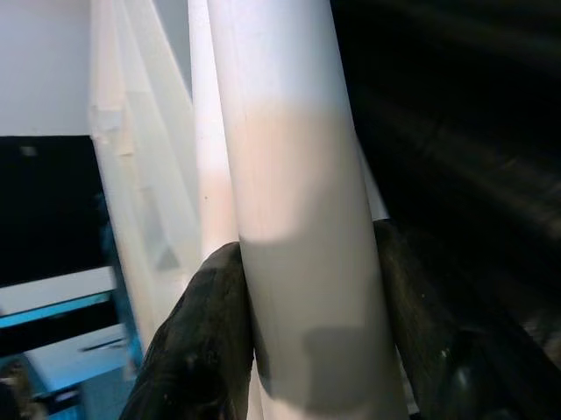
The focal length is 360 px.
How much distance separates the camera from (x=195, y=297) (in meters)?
0.072

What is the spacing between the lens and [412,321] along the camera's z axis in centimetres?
6.5

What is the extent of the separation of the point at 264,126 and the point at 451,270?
48 millimetres

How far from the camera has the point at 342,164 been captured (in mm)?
81

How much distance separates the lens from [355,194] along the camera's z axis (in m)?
0.082

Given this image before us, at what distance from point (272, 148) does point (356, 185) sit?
2.1 cm

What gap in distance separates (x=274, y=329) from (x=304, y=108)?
0.049 meters

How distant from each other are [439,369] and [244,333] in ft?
0.123

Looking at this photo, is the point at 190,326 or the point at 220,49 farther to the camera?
the point at 220,49

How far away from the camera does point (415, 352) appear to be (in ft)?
0.210

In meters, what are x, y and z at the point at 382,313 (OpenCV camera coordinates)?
(0.021, 0.023, 0.076)

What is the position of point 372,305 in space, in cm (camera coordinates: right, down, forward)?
(1.9, 2.1, 7.5)

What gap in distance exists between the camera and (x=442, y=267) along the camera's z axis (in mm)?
67

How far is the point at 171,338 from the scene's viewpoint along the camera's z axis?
0.063 m

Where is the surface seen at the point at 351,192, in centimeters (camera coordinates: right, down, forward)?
(1.6, -0.3, 8.1)

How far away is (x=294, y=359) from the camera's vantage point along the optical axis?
0.075 metres

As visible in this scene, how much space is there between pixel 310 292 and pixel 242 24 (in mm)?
64

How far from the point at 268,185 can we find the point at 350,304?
0.031 meters

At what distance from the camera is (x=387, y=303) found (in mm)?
77
